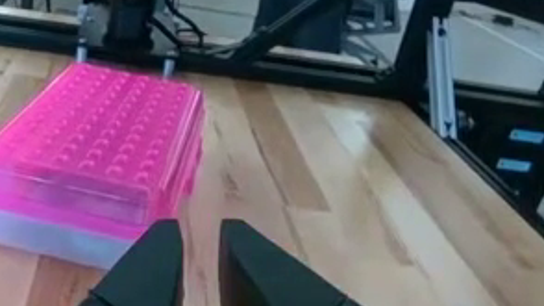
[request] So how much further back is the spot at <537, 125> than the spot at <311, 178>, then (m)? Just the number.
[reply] 0.329
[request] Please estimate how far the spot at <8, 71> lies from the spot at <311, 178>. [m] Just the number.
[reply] 0.345
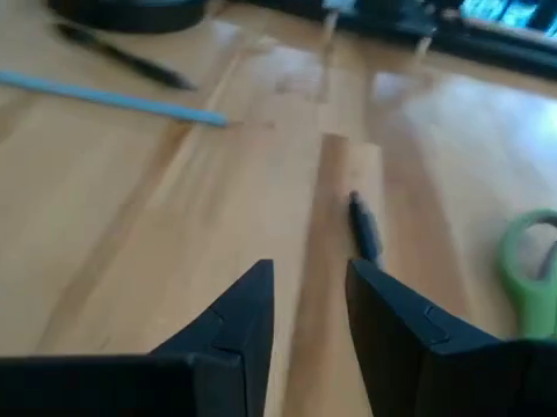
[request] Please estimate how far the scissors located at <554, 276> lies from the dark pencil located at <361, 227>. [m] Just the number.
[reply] 0.107
